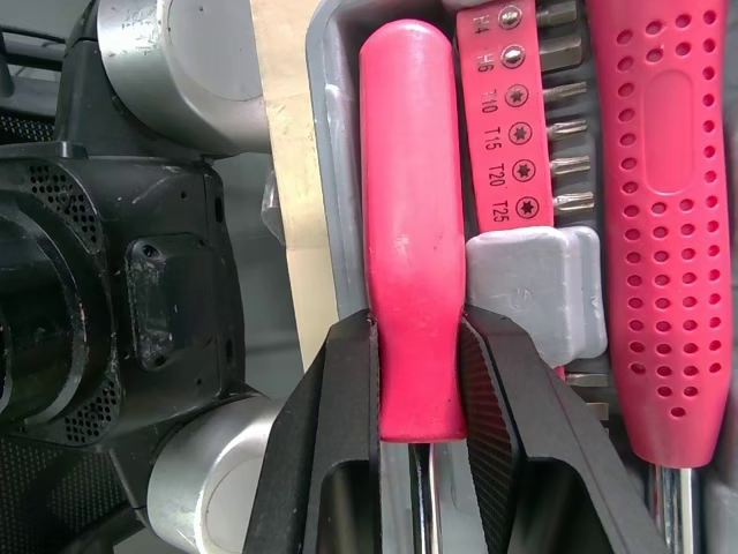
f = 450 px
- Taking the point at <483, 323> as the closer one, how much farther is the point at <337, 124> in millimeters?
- 23 millimeters more distance.
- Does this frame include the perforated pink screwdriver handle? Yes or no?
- Yes.
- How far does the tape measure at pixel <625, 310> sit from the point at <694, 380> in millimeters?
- I can't answer that: there isn't a tape measure in the photo.
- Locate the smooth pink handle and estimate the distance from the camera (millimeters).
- <408, 173>, 90 millimeters
